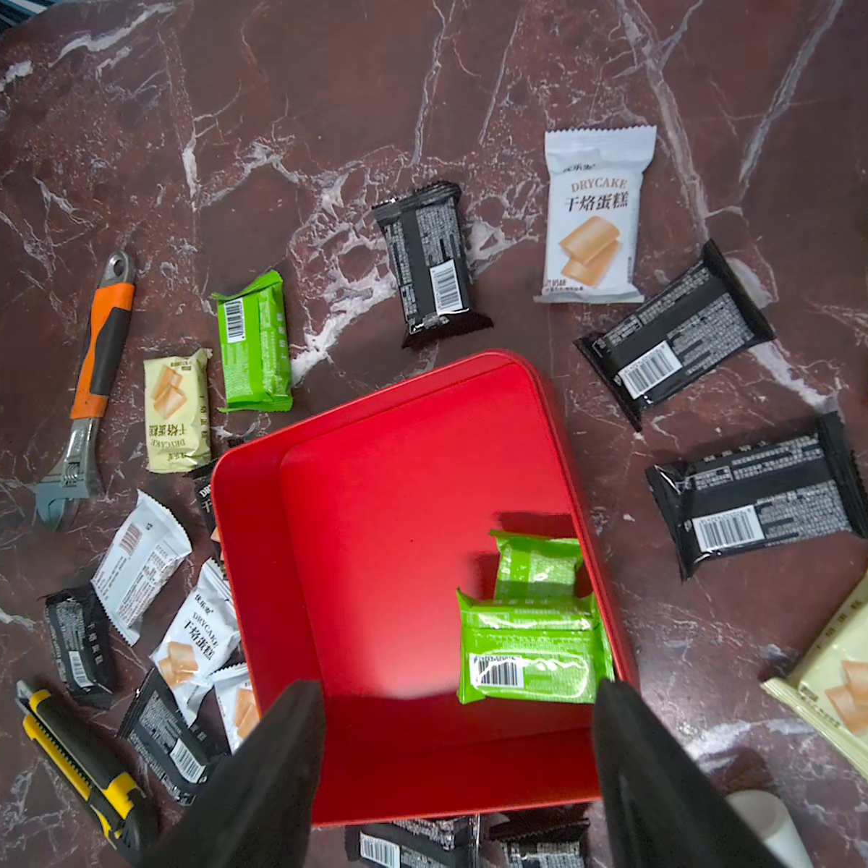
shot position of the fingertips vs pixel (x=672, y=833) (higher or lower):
higher
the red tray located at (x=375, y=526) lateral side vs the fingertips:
left
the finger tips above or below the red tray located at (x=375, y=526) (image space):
below
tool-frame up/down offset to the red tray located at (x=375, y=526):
down by 9.4 cm
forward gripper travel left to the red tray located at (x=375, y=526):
17.6 cm
